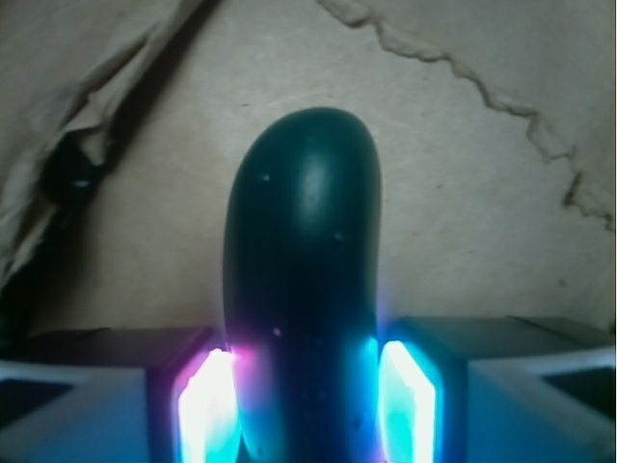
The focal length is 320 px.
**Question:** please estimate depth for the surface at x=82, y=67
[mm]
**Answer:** 57

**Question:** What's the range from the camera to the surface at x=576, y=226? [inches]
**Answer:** 2.2

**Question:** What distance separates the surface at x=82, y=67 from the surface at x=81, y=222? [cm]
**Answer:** 3.0

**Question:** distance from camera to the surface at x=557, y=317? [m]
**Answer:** 0.057

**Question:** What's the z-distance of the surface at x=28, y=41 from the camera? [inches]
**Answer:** 2.3

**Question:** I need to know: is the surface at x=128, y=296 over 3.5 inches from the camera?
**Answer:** No.

